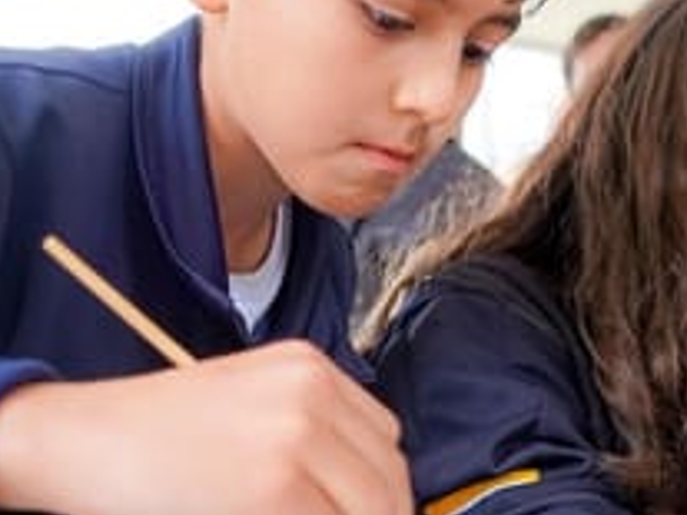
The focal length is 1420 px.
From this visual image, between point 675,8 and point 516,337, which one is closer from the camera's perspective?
point 516,337

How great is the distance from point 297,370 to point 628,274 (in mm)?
453

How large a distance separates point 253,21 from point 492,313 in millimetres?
207

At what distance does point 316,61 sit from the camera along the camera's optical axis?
0.70m

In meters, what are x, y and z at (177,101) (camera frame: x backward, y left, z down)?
(-0.73, 0.08, -0.08)

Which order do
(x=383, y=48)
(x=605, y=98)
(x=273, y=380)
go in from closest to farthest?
(x=273, y=380), (x=383, y=48), (x=605, y=98)

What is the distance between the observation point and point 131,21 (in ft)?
10.0

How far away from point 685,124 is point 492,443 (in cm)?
28

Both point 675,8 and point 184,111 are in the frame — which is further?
point 675,8

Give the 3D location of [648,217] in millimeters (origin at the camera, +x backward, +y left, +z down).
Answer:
(-846, -184, -24)

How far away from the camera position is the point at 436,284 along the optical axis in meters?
0.83

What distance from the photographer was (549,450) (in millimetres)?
698

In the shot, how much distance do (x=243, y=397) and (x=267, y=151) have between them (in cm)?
33

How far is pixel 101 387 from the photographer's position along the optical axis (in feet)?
1.43

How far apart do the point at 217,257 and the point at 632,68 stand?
0.34 metres

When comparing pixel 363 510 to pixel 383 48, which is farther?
pixel 383 48

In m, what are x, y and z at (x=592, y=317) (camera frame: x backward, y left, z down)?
(-0.82, -0.15, 0.03)

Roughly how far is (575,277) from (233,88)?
255 mm

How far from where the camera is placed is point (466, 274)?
0.83m

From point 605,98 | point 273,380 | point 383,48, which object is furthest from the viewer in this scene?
point 605,98

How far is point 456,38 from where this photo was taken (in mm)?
697

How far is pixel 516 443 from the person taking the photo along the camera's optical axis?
70 centimetres

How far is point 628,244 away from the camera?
0.85m
